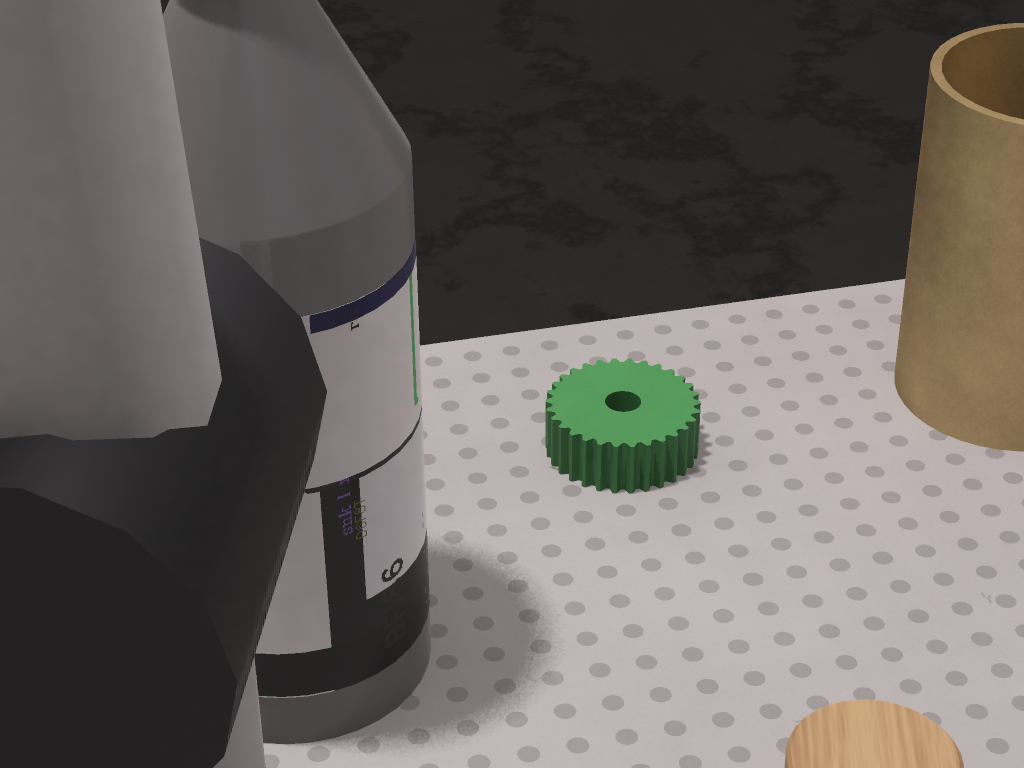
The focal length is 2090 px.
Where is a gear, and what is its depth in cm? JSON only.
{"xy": [622, 425], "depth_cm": 57.8}
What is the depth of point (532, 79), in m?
2.54
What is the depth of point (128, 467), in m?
0.28
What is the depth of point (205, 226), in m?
0.42
